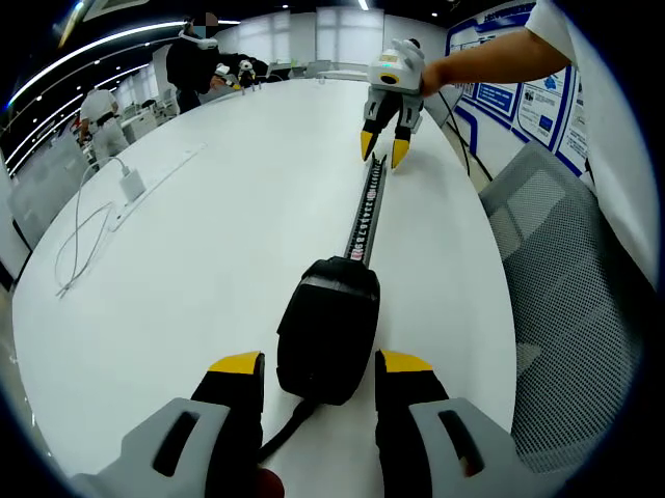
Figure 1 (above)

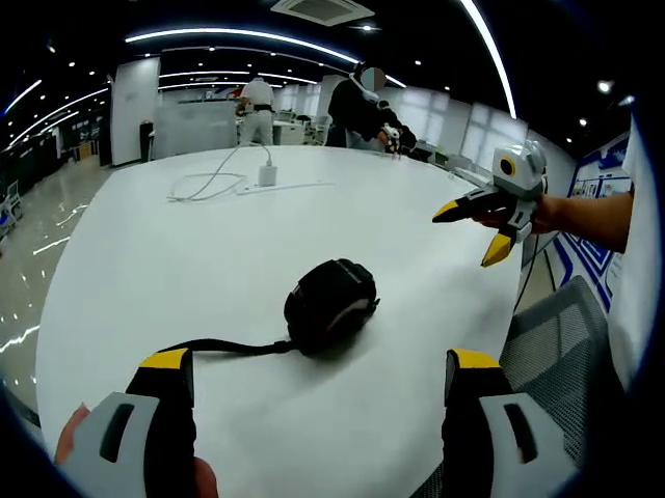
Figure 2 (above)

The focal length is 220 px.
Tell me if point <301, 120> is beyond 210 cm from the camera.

Yes

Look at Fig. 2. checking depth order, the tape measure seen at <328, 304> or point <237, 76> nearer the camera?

tape measure seen at <328, 304>

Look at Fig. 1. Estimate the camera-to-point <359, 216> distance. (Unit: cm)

24.4

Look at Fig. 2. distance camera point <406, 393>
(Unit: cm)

17.6

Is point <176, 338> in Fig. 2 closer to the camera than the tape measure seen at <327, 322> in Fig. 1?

No

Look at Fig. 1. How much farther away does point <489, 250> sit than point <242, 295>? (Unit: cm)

4.3

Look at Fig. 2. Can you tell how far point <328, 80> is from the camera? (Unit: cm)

490.8

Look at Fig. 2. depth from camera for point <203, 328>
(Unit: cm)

19.7

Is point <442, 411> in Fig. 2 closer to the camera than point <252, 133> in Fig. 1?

Yes

